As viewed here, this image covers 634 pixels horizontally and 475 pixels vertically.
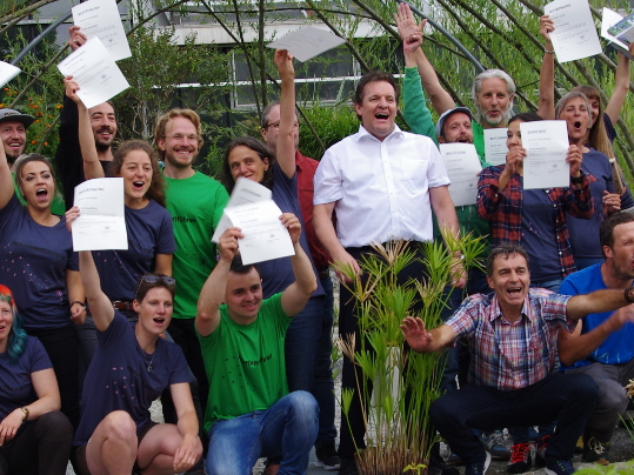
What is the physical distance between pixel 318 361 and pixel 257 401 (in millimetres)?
649

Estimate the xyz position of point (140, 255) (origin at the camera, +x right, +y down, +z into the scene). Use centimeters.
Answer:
(-85, 9, 583)

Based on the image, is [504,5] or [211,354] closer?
[211,354]

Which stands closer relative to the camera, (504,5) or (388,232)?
(388,232)

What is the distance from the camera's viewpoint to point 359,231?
6.07m

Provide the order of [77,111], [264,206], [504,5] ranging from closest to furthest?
[264,206] → [77,111] → [504,5]

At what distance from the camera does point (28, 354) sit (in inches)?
219

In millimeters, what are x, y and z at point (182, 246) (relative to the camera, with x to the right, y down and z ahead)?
(-670, 45, 6019)

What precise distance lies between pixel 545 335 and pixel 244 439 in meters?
1.49

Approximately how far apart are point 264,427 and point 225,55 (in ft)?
30.2

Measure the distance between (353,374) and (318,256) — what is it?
0.80 m

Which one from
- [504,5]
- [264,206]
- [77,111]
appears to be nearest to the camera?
[264,206]

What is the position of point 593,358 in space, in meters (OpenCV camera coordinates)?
(1.40, 0.61, 6.06)

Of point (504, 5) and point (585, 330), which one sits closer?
point (585, 330)

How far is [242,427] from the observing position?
5.59 metres

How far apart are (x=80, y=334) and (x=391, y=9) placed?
191 inches

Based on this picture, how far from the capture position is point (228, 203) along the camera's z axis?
5523mm

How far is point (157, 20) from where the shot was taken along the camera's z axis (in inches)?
642

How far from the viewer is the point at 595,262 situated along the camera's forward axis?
6.28 metres

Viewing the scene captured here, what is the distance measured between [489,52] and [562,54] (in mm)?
2224

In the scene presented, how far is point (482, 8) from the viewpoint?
28.4 ft

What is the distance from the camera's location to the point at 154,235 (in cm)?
583

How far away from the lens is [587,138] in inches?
269
